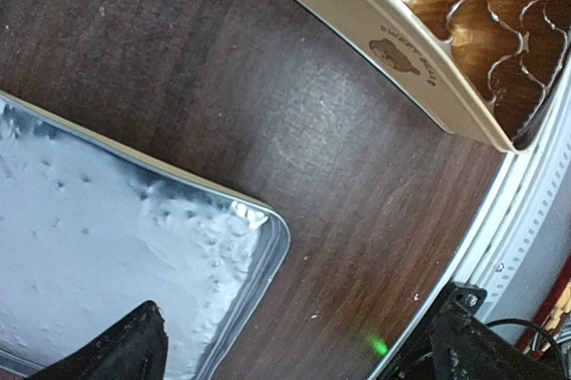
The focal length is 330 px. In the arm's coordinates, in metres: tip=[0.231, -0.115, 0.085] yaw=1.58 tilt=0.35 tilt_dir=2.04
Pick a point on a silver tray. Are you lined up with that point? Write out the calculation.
Silver tray: pixel (94, 228)
Spot straight below the gripper: (252, 220)
Gap right in the picture ≈ -0.082 m
Gap up in the picture ≈ 0.004 m
Picture right, in the arm's axes = (cos(yaw), sin(yaw)) = (cos(1.58), sin(1.58)) = (-0.009, 1.000)
Picture up, in the arm's axes = (-sin(yaw), cos(yaw)) = (-1.000, -0.009)
Move = gap right × picture right + gap up × picture up = -0.082 × (-0.009, 1.000) + 0.004 × (-1.000, -0.009) = (-0.003, -0.082) m
New position = tip + move = (0.231, -0.115) + (-0.003, -0.082) = (0.228, -0.197) m
Length of the move = √((-0.003)² + (-0.082)²) = 0.082 m
Lined up (within 0.02 m)? 0.082 ≥ 0.02, so no
